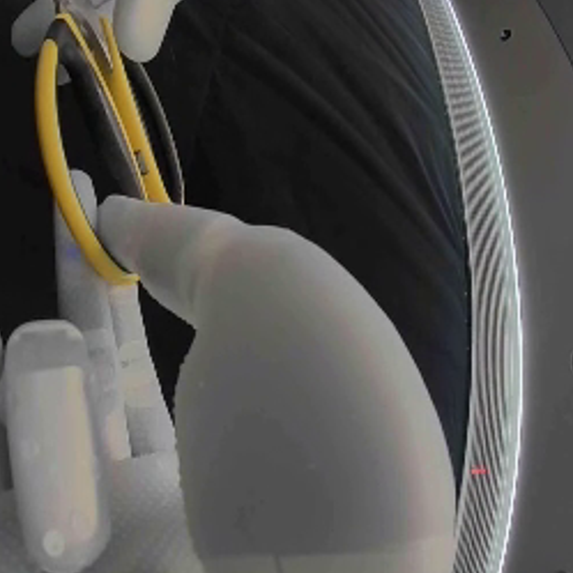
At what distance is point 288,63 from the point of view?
30.84 inches

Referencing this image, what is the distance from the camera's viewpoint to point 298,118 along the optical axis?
76.6cm

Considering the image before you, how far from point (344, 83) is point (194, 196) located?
0.67 metres

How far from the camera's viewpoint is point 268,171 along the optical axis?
0.67 metres

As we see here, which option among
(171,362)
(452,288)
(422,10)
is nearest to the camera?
(171,362)

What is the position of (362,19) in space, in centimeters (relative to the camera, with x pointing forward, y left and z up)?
(116.6, -37.8, 88.4)

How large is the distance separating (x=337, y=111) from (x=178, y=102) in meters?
0.51

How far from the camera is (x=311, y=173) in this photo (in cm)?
76.6

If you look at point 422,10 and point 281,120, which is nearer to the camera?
point 281,120

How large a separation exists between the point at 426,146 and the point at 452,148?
1.236 feet

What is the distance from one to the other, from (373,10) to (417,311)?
1.11m

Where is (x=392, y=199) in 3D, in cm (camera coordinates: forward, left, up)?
(102.1, -35.7, 22.6)

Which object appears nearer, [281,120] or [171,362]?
[171,362]

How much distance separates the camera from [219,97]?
613mm

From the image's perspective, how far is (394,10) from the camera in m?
1.48

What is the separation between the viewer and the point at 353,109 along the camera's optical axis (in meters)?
0.95

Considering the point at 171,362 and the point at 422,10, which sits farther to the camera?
the point at 422,10

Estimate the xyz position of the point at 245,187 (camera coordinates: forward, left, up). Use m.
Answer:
(0.622, 0.080, 0.161)

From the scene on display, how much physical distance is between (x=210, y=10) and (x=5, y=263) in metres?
0.65

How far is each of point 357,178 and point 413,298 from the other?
37.3cm

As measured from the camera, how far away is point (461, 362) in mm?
1256

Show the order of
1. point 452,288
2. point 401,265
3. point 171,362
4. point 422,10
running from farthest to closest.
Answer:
point 422,10, point 452,288, point 401,265, point 171,362

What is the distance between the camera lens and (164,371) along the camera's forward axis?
0.46 metres
